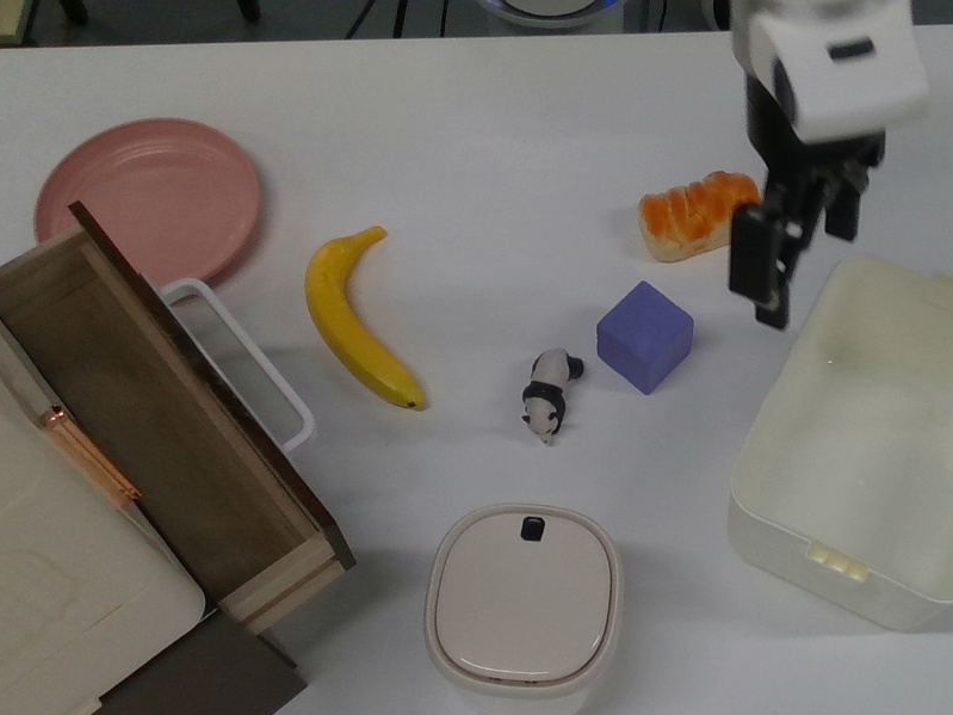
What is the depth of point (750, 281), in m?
0.622
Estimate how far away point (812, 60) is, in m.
0.501
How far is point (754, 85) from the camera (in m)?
0.565
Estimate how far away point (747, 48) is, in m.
0.539
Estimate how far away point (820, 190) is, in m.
0.611
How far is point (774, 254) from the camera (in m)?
0.603
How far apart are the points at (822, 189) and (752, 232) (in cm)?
5.4
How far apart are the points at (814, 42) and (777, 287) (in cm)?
16.1
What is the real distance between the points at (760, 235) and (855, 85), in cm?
11.3
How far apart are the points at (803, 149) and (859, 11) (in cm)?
8.5
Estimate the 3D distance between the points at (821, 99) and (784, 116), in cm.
7.1
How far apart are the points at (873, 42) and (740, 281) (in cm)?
16.3
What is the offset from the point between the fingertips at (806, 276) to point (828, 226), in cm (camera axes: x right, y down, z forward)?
1.8, -3.6, 1.9
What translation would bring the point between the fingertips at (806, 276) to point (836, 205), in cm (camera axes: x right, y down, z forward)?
2.0, -4.6, 0.2
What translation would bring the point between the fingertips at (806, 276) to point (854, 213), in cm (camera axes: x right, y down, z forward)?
3.1, -4.1, -0.3
